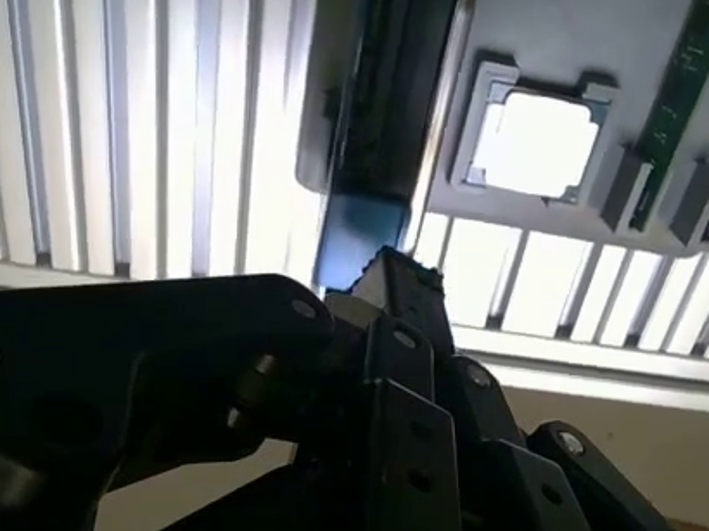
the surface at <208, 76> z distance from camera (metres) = 0.312
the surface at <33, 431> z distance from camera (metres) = 0.066
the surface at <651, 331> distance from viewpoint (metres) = 0.366
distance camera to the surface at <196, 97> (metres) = 0.317
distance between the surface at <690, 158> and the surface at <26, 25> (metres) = 0.300
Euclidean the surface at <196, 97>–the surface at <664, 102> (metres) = 0.207
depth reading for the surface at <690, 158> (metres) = 0.314
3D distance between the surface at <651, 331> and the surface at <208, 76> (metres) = 0.262
